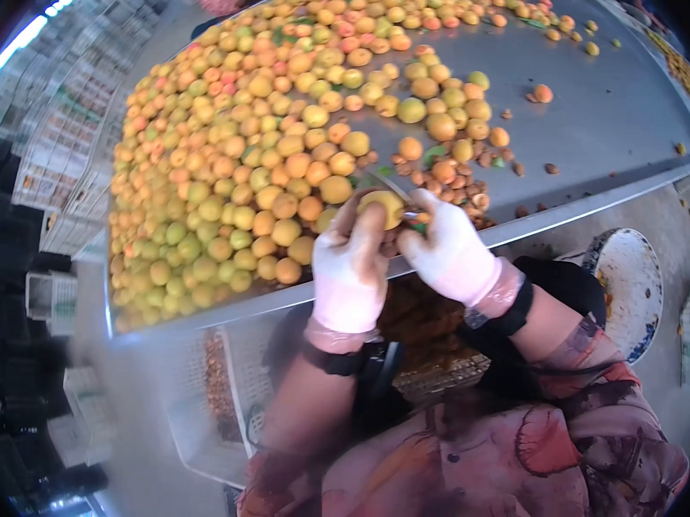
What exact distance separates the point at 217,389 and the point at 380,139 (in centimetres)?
91.6

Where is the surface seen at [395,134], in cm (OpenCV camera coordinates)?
(9.8, -24.2, 47.2)

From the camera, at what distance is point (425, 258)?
232 millimetres

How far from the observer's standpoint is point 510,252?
2.202 feet

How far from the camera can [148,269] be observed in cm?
38.7

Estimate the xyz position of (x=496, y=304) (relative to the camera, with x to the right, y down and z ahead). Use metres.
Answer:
(0.142, 0.042, 0.219)

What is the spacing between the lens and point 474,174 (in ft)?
1.219

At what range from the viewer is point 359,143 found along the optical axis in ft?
1.318

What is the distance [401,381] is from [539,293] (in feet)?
1.558

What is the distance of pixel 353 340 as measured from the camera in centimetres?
25.0

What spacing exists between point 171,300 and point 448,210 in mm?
459

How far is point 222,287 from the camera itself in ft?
1.323

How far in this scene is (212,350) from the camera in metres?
0.845

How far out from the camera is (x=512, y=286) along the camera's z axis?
8.58 inches

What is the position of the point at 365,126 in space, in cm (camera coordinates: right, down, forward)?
(4.0, -25.6, 47.0)

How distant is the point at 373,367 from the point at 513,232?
247mm
